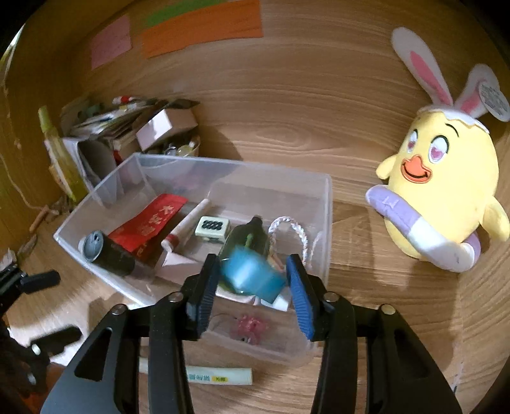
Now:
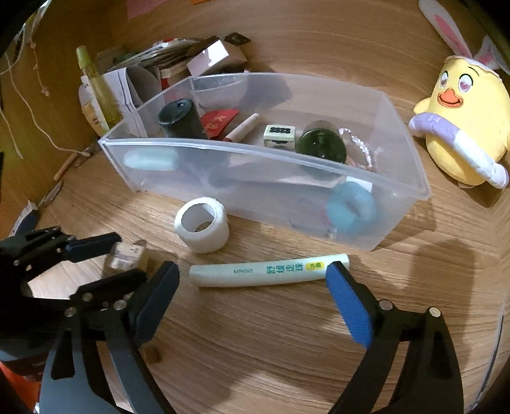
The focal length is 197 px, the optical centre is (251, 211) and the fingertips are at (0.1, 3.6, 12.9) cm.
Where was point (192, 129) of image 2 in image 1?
[109, 262]
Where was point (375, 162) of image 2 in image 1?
[309, 258]
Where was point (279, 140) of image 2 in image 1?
[210, 237]
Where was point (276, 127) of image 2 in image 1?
[209, 221]
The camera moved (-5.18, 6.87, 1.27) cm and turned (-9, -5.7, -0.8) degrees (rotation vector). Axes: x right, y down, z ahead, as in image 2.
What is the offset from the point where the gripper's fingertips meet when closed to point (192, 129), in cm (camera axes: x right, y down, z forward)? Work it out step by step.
Same point in image 1: (109, 262)
Lens distortion: too large to triangulate
Depth ≈ 11.5 cm
Right of the camera ≈ -3.8 cm
Down from the camera ≈ -5.2 cm
Offset = (right, down, depth) - fingertips = (-3.8, -5.2, 11.5) - (0.1, 3.6, 12.9) = (-3.9, -8.8, -1.4) cm
Between the fingers? no
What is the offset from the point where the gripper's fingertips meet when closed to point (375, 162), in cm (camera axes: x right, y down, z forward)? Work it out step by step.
Same point in image 1: (309, 258)
Lens distortion: too large to triangulate
Depth ≈ 17.4 cm
Right of the camera ≈ 13.1 cm
Down from the camera ≈ -5.2 cm
Offset = (right, down, depth) - fingertips = (13.1, -5.2, 17.4) - (0.1, 3.6, 12.9) = (13.0, -8.8, 4.5) cm
Between the fingers? no
